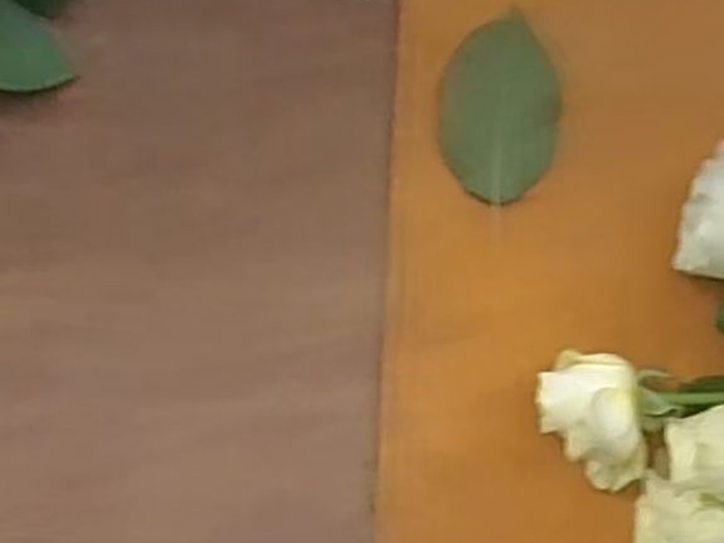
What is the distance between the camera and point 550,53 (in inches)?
14.66

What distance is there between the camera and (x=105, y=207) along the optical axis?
1.255 feet

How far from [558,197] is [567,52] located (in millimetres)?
56

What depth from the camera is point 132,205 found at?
0.383 m

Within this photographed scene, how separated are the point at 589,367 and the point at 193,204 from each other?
15.9 centimetres

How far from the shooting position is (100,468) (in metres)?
0.386

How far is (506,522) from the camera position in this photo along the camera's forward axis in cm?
37.9

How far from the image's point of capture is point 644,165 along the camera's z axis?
1.224ft

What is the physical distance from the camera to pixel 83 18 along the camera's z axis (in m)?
0.389

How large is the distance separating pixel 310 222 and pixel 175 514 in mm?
120

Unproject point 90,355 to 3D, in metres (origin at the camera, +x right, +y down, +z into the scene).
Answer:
(-0.096, 0.031, 0.386)

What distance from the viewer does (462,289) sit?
0.375 metres

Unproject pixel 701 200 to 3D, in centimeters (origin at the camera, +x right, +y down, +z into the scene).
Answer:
(12.5, -2.6, 34.4)

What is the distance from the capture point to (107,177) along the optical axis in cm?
38.2

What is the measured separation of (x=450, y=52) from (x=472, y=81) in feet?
0.045

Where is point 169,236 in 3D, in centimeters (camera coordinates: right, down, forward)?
(-6.7, -1.3, 38.4)

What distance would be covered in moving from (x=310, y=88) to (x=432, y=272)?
0.272ft

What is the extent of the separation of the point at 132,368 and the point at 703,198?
0.219m
